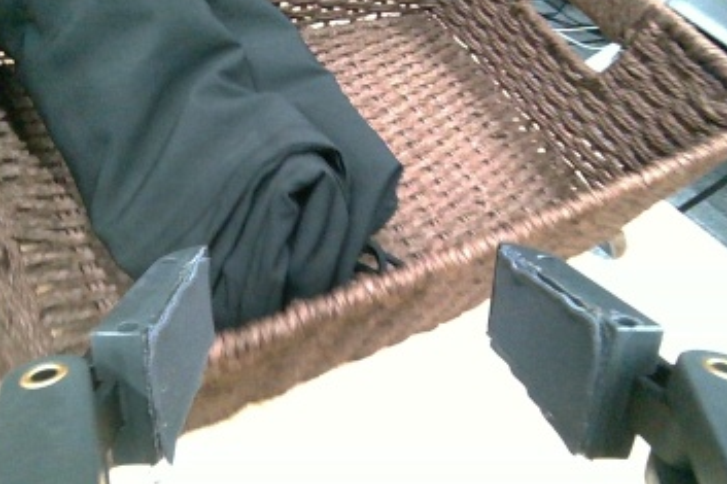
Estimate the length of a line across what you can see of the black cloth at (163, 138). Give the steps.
Real size ≈ 15.1 cm
Opposite edges: (76, 185), (314, 58)
Size in pixels = √((314 − 76)² + (185 − 58)²) = 270 px
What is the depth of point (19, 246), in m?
0.236
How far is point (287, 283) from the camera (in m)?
0.184
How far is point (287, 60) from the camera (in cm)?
25.6
